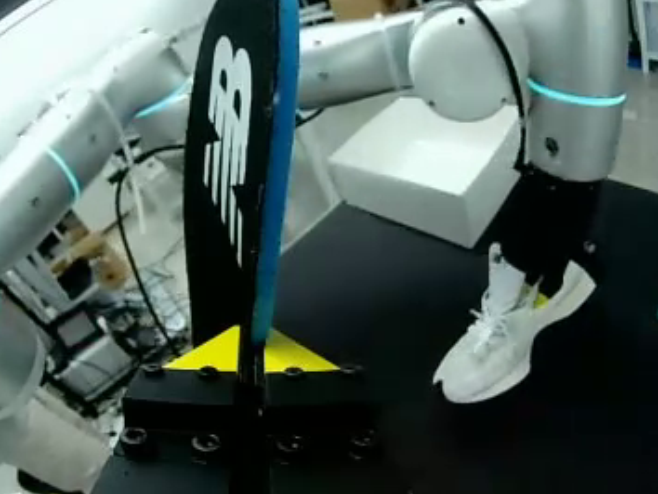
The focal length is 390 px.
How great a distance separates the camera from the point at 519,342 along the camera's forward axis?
1.424 feet

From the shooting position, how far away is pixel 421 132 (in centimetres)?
85.0

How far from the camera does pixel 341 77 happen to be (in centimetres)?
37.7

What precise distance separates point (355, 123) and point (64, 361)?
106.62 inches

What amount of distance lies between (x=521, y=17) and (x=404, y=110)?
72.1cm

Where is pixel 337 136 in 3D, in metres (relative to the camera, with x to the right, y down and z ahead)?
(0.081, -0.885, 3.098)

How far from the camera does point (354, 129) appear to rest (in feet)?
10.097

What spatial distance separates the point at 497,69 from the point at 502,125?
0.521m

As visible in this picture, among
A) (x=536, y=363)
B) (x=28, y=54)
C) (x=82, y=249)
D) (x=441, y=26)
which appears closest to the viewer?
(x=441, y=26)

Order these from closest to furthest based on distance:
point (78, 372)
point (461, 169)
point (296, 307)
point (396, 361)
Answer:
point (396, 361), point (461, 169), point (296, 307), point (78, 372)

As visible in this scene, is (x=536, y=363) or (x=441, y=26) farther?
(x=536, y=363)

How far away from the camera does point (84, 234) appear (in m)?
3.301

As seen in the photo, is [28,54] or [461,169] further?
[28,54]

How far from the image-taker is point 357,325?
2.385ft

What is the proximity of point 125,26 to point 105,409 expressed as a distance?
4138mm

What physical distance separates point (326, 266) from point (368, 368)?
0.288m

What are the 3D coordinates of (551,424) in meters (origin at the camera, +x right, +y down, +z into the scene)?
(0.325, 0.259, 0.456)

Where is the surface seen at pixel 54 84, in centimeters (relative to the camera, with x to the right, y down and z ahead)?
(-305.9, -178.5, 336.8)

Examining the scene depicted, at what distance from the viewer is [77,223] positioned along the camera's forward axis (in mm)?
3426

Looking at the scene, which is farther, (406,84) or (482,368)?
(482,368)

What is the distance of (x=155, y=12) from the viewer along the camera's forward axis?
3757mm

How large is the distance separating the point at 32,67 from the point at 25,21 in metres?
0.592

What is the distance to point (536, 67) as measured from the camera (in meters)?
0.272
